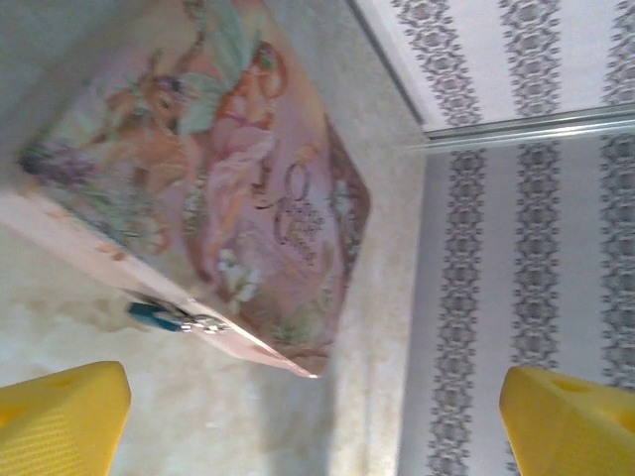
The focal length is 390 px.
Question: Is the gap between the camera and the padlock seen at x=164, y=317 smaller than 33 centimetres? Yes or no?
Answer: Yes.

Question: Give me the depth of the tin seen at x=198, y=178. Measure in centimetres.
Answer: Depth: 19.8 centimetres.

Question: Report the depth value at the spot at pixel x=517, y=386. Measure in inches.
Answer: It's 3.5 inches away.

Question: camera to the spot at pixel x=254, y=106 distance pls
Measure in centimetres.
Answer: 23.1 centimetres.

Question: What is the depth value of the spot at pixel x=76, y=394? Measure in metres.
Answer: Roughly 0.076 metres.

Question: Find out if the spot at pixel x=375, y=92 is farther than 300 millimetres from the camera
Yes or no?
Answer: Yes.

